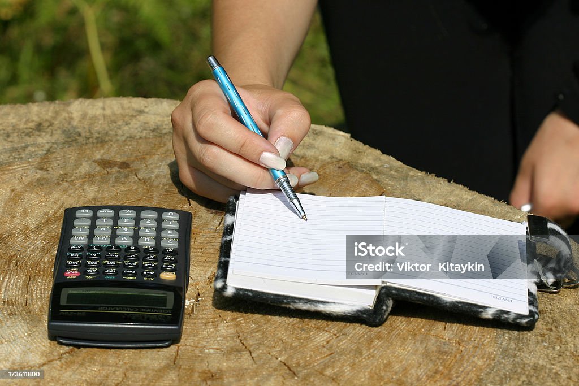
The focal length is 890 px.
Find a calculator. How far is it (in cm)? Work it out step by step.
Position in the image: (120, 277)
Opposite edges: (77, 344), (163, 208)
Apparent span = √((163 − 77)² + (344 − 208)²) = 161 px
Actual span ≈ 9.5 cm
Distance from the camera = focal length × actual span ÷ apparent span = 890 × 9.5 ÷ 161 = 52.5 cm
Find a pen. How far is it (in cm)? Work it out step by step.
Position in the image: (254, 128)
Opposite edges: (210, 56), (306, 220)
Apparent span = √((306 − 210)² + (220 − 56)²) = 190 px
Actual span ≈ 12.5 cm
Distance from the camera = focal length × actual span ÷ apparent span = 890 × 12.5 ÷ 190 = 58.6 cm
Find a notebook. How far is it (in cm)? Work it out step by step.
Position in the image: (333, 277)
Opposite edges: (221, 244), (525, 270)
Apparent span = √((525 − 221)² + (270 − 244)²) = 305 px
Actual span ≈ 18.1 cm
Distance from the camera = focal length × actual span ÷ apparent span = 890 × 18.1 ÷ 305 = 52.8 cm
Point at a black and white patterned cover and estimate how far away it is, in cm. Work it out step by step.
Position in the image: (384, 292)
Opposite edges: (214, 283), (567, 269)
Apparent span = √((567 − 214)² + (283 − 269)²) = 353 px
Actual span ≈ 20.1 cm
Distance from the camera = focal length × actual span ÷ apparent span = 890 × 20.1 ÷ 353 = 50.7 cm
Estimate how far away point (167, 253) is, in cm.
54.2
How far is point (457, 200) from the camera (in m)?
0.613
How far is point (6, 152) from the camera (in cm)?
63.8
